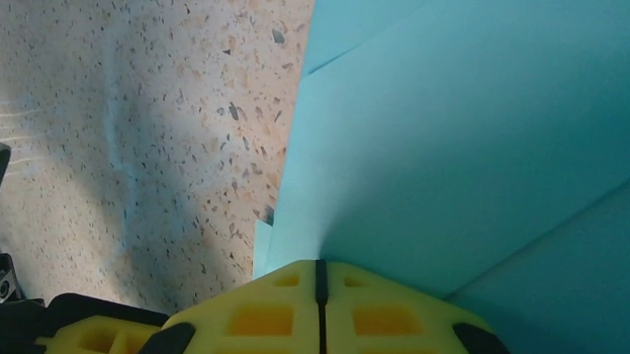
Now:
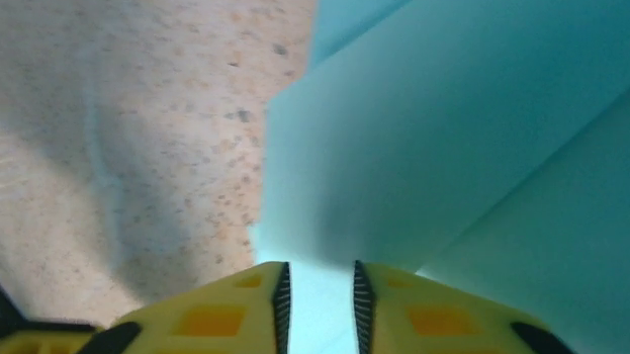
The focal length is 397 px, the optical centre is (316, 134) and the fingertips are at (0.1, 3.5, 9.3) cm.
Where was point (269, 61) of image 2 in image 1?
[265, 50]
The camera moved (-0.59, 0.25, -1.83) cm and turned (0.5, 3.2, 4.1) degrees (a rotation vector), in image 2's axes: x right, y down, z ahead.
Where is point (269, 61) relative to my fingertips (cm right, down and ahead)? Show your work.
In image 1: (265, 50)
Lens distortion: small
Corrected for the turn = (265, 50) rotated by (-0.5, -3.2, -4.1) degrees = (237, 58)
Parallax in x = 237 - 269 = -32 px
Pixels from centre = 237 - 316 = -79 px
Depth = (focal length · move right - pixels from centre · move ahead) / parallax = (397 · (-0.59) - (-79) · (-1.83)) / (-32) = (-234.23 - 144.57) / (-32) = -378.8 / (-32) = 11.8 cm
Right of the camera = (x - centre x) · depth / focal length = (269 - 316) · 11.8 / 397 = -1.4 cm
Down from the camera = (y - centre y) · depth / focal length = (61 - 134) · 11.8 / 397 = -2.2 cm
From the fingertips = (right, down, depth) - fingertips = (-1.4, -2.2, 11.8) - (0.1, 3.5, 9.3) = (-1.5, -5.7, 2.5) cm
Between the fingers? no
